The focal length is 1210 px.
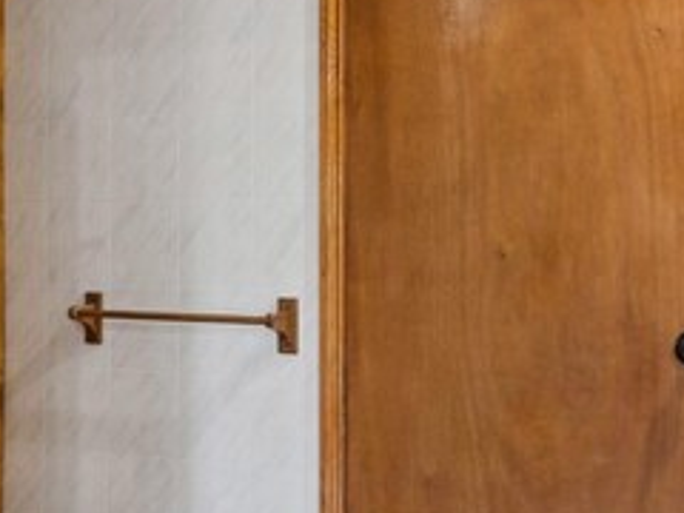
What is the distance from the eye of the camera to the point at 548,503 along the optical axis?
237 centimetres

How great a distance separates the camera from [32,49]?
9.84 feet

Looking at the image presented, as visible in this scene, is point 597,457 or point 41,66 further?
point 41,66

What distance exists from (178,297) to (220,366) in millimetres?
193

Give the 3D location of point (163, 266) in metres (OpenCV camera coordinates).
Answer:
(-0.41, 0.02, 2.80)

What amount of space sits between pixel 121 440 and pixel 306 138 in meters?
0.86

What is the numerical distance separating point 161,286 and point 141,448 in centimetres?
39

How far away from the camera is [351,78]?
257 cm

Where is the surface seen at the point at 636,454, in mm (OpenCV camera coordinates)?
(552, 371, 2288)

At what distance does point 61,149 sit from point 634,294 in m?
1.44

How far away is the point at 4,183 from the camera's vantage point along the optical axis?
9.96 feet

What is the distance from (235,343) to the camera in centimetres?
270

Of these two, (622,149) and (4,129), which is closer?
(622,149)

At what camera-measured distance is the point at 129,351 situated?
2848 millimetres

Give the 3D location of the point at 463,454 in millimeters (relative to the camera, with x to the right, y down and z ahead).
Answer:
(243, 399, 2450)

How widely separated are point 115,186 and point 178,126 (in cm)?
23

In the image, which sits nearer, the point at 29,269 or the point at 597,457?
the point at 597,457

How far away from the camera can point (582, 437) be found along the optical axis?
91.9 inches

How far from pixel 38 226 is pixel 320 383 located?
2.90ft

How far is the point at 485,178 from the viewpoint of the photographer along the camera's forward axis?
2425 mm

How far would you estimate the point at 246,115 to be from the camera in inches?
106
